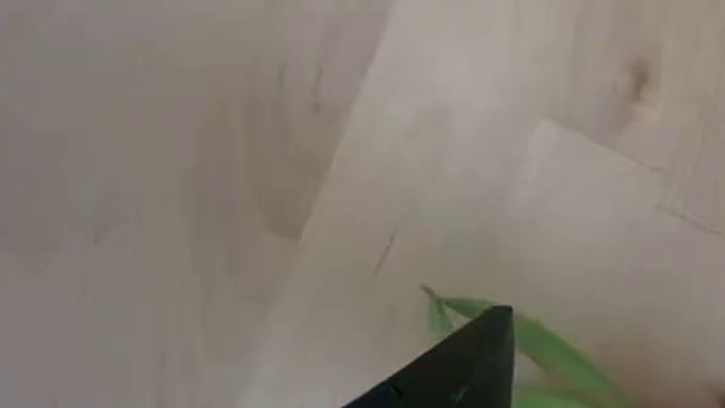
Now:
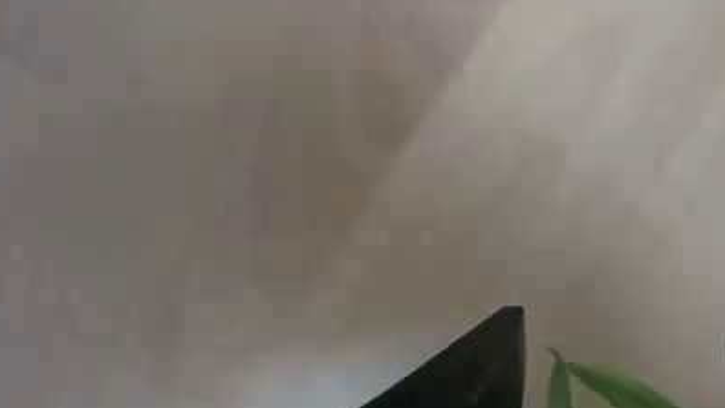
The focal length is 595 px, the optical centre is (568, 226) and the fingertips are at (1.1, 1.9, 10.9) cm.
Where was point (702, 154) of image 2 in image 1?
[534, 181]
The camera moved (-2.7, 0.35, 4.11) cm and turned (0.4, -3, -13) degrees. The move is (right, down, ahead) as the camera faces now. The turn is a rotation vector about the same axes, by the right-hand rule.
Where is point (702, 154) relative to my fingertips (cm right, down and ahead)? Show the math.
In image 1: (534, 181)
Lens distortion: small
Without the rotation = (534, 181) rotated by (-0.4, 3, 13) degrees = (575, 182)
Shift in x = 575 − 702 = -127 px
Pixels from centre = 575 − 568 = 7 px
Depth = (focal length × move right − pixels from centre × move ahead) / shift = (595 × (-2.7) − 7 × 4.11) / (-127) = (-1606.5 − 28.77) / (-127) = -1635.27 / (-127) = 12.9 cm
Right of the camera = (x − centre x) × depth / focal length = (702 − 568) × 12.9 / 595 = 2.9 cm
Down from the camera = (y − centre y) × depth / focal length = (154 − 226) × 12.9 / 595 = -1.6 cm
Offset = (right, down, depth) − fingertips = (2.9, -1.6, 12.9) − (1.1, 1.9, 10.9) = (1.8, -3.5, 2.0) cm
If I closed now, would that point be between the fingertips? no
